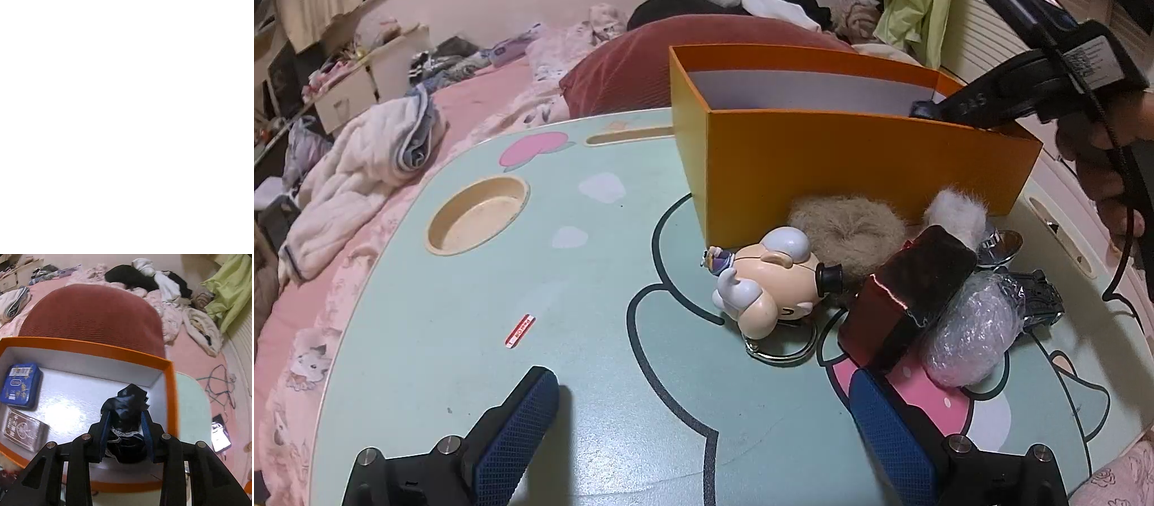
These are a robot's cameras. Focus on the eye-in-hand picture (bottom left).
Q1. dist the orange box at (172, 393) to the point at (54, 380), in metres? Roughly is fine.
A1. ~0.16 metres

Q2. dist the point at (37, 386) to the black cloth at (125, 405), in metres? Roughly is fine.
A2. ~0.13 metres

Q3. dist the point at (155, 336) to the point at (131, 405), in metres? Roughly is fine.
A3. ~0.17 metres

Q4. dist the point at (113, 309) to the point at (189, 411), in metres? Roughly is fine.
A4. ~0.22 metres

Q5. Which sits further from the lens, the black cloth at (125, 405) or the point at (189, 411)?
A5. the point at (189, 411)

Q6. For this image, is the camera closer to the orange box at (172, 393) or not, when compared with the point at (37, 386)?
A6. yes

